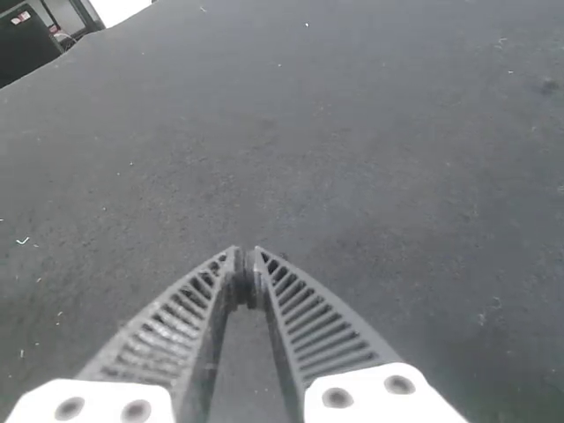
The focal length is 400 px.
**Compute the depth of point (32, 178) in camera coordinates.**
That's 30.1cm.

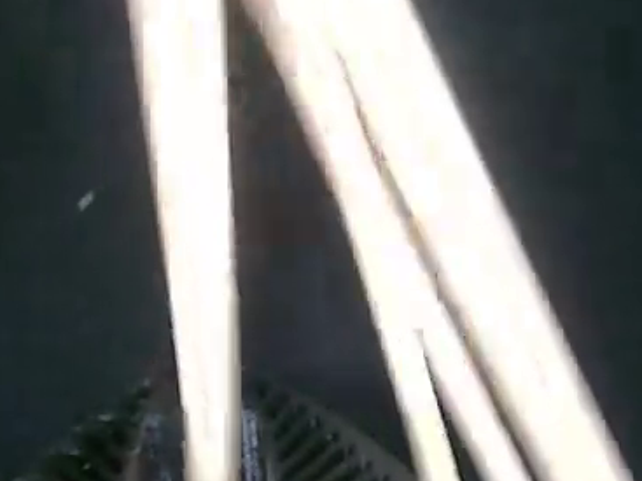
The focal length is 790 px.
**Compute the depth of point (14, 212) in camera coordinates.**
That's 11.7cm.

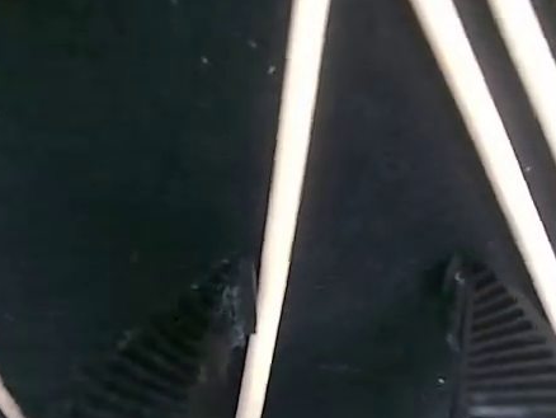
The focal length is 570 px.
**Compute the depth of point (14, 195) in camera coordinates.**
That's 12.9cm.

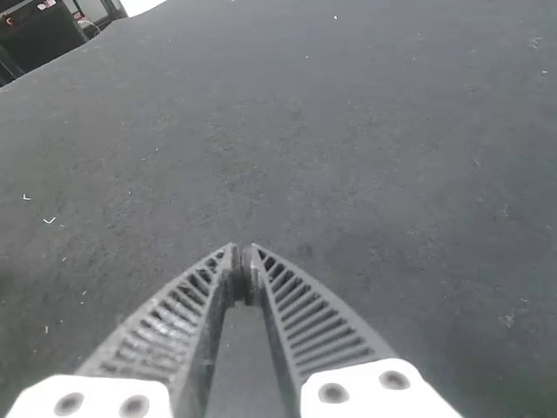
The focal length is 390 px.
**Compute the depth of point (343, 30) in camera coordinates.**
That's 30.8cm.

